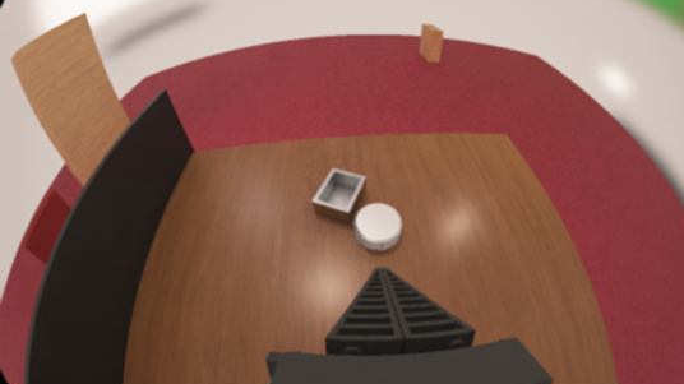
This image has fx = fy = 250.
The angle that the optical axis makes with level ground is 49°.
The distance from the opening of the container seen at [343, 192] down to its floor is 3.4 cm.
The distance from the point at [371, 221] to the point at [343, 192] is 11.0 cm.
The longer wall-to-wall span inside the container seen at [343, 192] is 7.9 cm.
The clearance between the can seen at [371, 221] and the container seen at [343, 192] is 1.1 cm.
